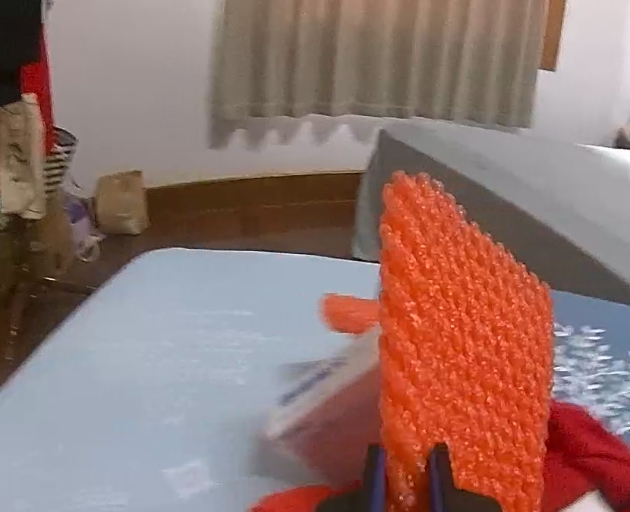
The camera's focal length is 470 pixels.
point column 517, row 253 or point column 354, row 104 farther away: point column 354, row 104
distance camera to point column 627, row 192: 1.06 metres
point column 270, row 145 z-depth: 2.10 metres
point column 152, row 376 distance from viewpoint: 0.31 metres
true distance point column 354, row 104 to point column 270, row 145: 0.41 metres
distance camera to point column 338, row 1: 1.80 metres
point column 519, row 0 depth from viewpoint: 1.91 metres
